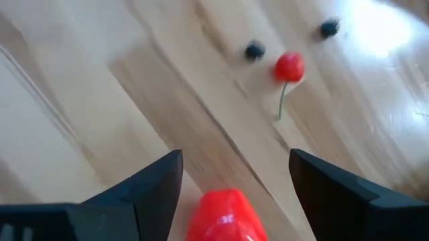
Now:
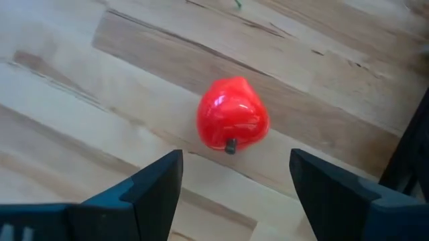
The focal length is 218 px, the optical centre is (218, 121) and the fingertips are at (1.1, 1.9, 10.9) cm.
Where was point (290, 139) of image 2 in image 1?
out of view
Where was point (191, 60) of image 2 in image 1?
[206, 142]
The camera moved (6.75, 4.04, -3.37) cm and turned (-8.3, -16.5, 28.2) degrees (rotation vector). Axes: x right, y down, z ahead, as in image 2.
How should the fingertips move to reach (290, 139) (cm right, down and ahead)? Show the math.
Same point in image 1: out of view, so can't triangulate
Estimated depth ≈ 20.6 cm
Right of the camera = (x - centre x) · depth / focal length = (290 - 218) · 20.6 / 218 = 6.8 cm
Down from the camera = (y - centre y) · depth / focal length = (139 - 121) · 20.6 / 218 = 1.7 cm
Offset = (right, down, depth) - fingertips = (6.8, 1.7, 20.6) - (1.1, 1.9, 10.9) = (5.7, -0.2, 9.7) cm
Between the fingers? no
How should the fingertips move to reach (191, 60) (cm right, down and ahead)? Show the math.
Same point in image 1: (206, 142)
Lens distortion: small
Without the rotation = (206, 142) rotated by (8.3, 16.5, -28.2) degrees = (271, 99)
Parallax in x = 271 - 191 = 80 px
Pixels from centre = 271 - 218 = 53 px
Depth = (focal length · move right - pixels from centre · move ahead) / parallax = (218 · 6.75 - 53 · (-3.37)) / 80 = (1471.5 - (-178.61)) / 80 = 1650.11 / 80 = 20.6 cm
Right of the camera = (x - centre x) · depth / focal length = (191 - 218) · 20.6 / 218 = -2.6 cm
Down from the camera = (y - centre y) · depth / focal length = (60 - 121) · 20.6 / 218 = -5.8 cm
Offset = (right, down, depth) - fingertips = (-2.6, -5.8, 20.6) - (1.1, 1.9, 10.9) = (-3.7, -7.7, 9.7) cm
Between the fingers? no
